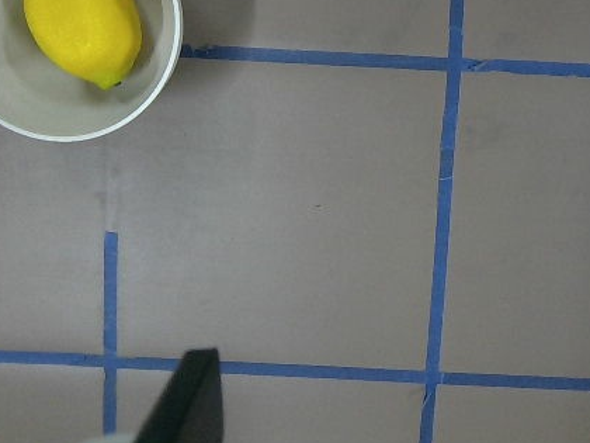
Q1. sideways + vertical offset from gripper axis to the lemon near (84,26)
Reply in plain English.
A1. Move 19.2 cm to the left and 9.2 cm up to align with the lemon near (84,26).

